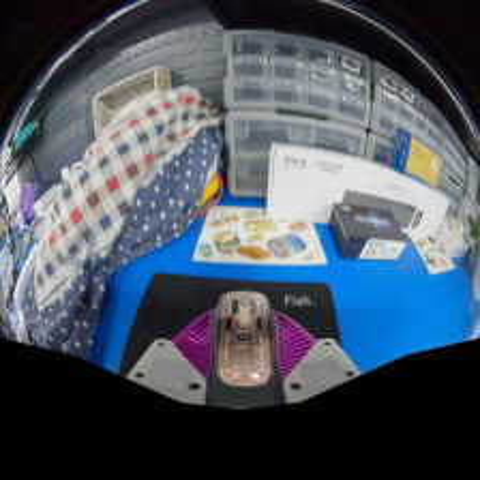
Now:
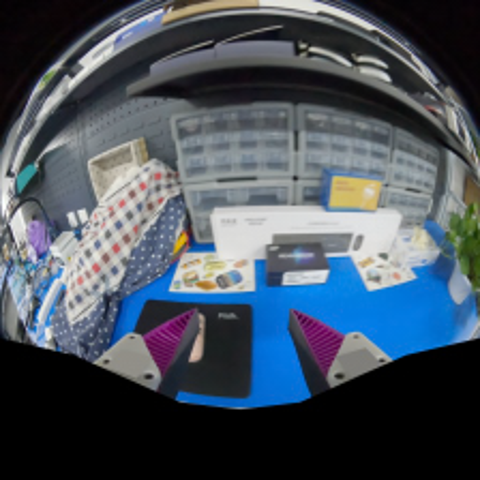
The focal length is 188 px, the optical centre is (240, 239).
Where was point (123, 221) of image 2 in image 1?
[131, 145]
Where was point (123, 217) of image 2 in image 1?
[132, 139]
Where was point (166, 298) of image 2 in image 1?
[187, 272]
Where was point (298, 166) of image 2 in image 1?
[373, 118]
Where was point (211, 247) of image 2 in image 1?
[251, 202]
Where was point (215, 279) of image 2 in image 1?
[266, 244]
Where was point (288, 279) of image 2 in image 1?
[367, 250]
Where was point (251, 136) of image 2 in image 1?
[326, 70]
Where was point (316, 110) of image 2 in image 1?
[389, 73]
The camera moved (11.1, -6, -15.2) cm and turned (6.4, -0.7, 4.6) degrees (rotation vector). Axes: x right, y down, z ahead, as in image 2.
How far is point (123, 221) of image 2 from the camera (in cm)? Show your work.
Match in image 1: (131, 145)
Lens distortion: too large to triangulate
Depth ≈ 38.8 cm
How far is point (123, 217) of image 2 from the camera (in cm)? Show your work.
Match in image 1: (132, 139)
Lens distortion: too large to triangulate
Depth ≈ 39.0 cm
